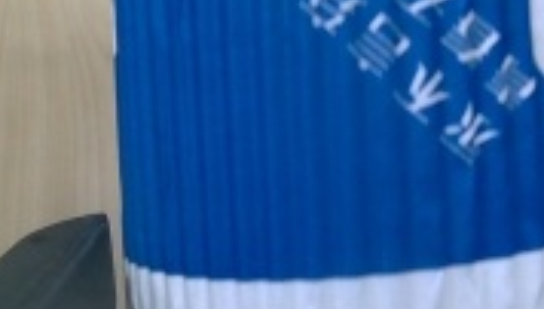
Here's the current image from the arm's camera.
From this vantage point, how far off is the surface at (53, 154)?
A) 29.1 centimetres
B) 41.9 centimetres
A)
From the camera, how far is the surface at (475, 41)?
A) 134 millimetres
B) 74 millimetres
B)
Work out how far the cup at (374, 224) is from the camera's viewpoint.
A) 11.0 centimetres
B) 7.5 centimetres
B)
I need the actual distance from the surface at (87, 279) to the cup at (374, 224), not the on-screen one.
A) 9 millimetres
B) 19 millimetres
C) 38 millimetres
C)
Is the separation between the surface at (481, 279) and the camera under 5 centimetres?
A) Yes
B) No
B)
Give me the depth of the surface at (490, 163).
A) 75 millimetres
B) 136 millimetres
A)
